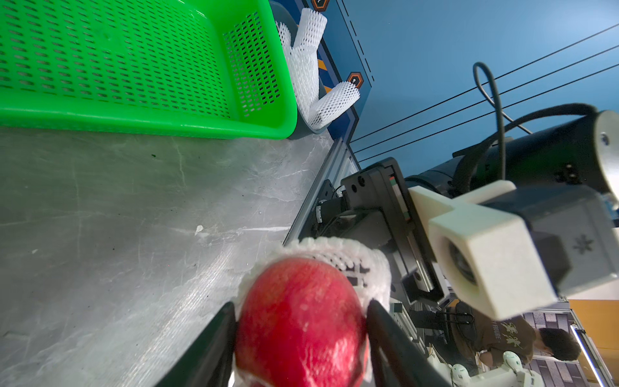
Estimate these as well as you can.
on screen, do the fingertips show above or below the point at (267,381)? above
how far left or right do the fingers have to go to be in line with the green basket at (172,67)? 16.9 cm left
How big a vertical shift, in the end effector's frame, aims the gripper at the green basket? 9.4 cm up
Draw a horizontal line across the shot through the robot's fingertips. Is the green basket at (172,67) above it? yes
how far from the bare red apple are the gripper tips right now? ~1.6 cm
